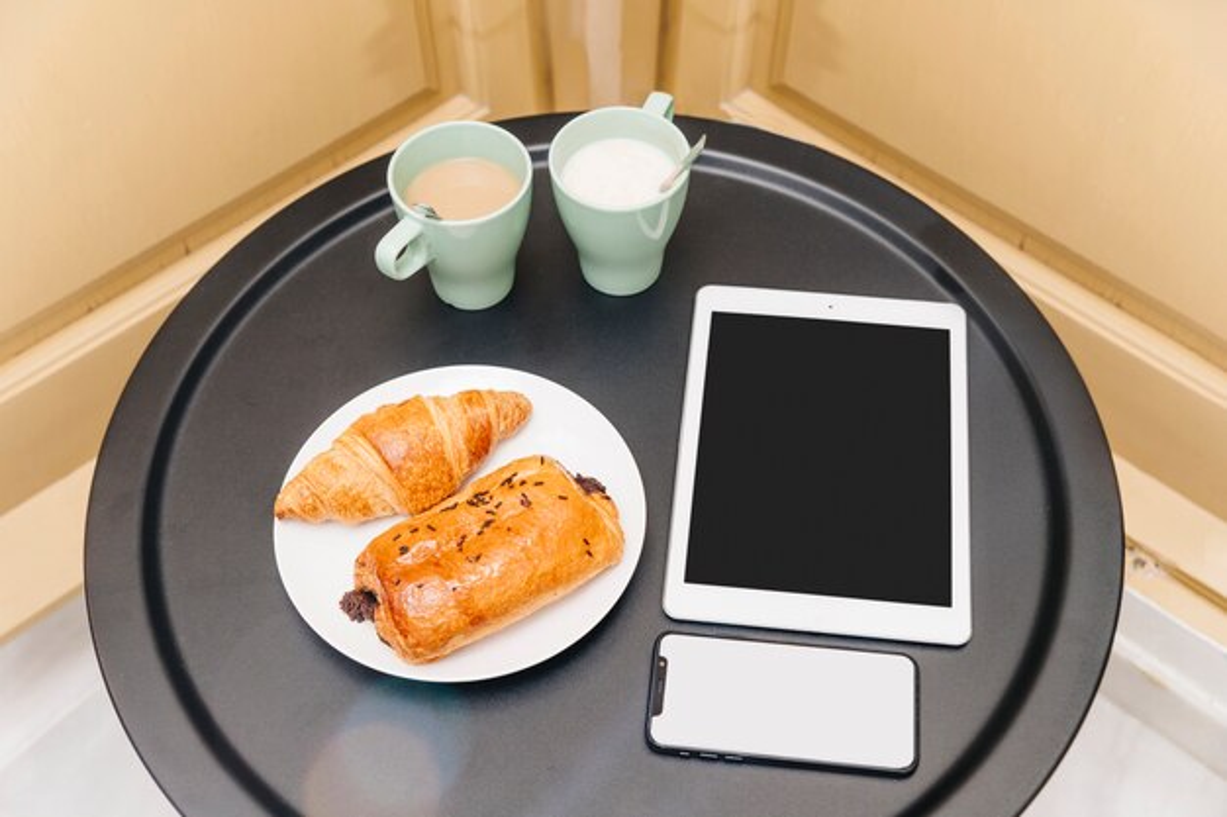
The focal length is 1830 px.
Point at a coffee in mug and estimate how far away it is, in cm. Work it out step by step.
Pixel: (461, 208)
Opposite edges: (449, 302), (469, 122)
Apparent size = sqrt((469 - 449)**2 + (302 - 122)**2) = 181 px
Actual size ~ 11.2 cm
Distance from the camera = focal length * actual size / apparent size = 1830 * 11.2 / 181 = 113.2 cm
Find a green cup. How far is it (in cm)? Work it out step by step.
Pixel: (622, 228)
Opposite edges: (616, 294), (626, 108)
Apparent size = sqrt((626 - 616)**2 + (294 - 108)**2) = 186 px
Actual size ~ 11.5 cm
Distance from the camera = focal length * actual size / apparent size = 1830 * 11.5 / 186 = 113.1 cm
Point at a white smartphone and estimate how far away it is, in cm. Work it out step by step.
Pixel: (783, 704)
Opposite edges: (651, 690), (916, 718)
Apparent size = sqrt((916 - 651)**2 + (718 - 690)**2) = 266 px
Actual size ~ 14.6 cm
Distance from the camera = focal length * actual size / apparent size = 1830 * 14.6 / 266 = 100.4 cm
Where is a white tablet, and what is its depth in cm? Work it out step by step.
Pixel: (822, 467)
Opposite edges: (810, 294), (837, 631)
Apparent size = sqrt((837 - 810)**2 + (631 - 294)**2) = 338 px
Actual size ~ 20.1 cm
Distance from the camera = focal length * actual size / apparent size = 1830 * 20.1 / 338 = 108.8 cm
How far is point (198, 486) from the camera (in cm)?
109.2
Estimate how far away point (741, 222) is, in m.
1.210
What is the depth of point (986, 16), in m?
1.347
